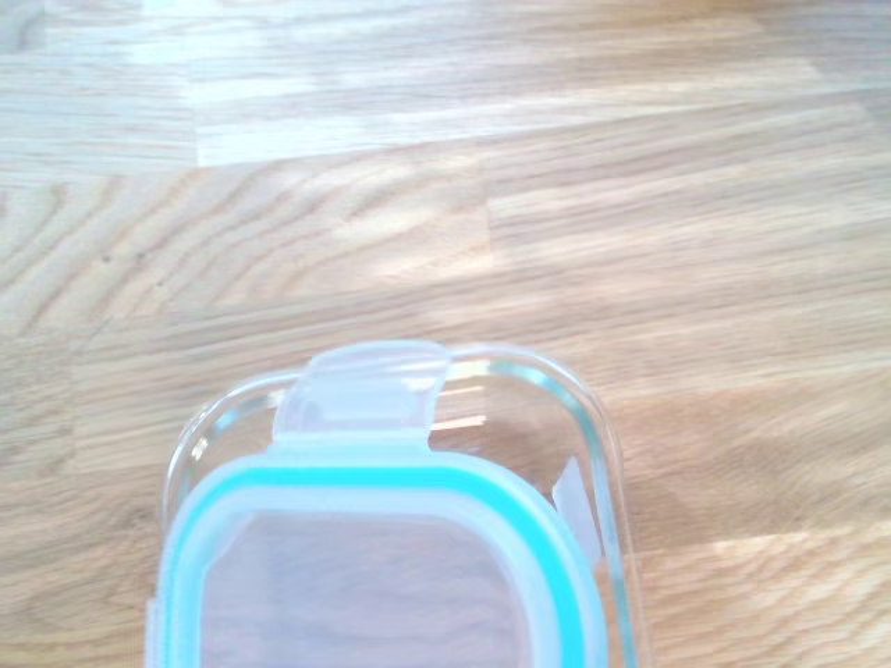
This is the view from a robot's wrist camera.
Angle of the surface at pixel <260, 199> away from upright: 90°
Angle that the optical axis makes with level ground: 82°
